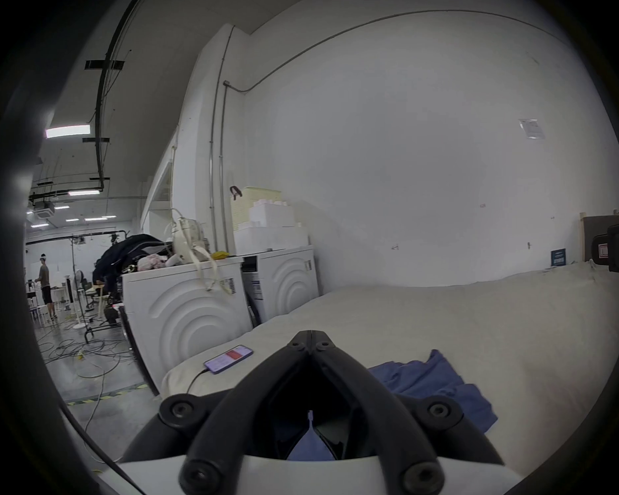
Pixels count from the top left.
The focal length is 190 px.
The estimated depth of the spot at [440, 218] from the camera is 100 cm.
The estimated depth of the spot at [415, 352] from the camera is 42 cm.
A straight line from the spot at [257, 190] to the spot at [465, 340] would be 146 cm long.
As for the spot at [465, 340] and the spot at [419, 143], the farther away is the spot at [419, 143].
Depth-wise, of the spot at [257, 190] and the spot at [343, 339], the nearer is the spot at [343, 339].
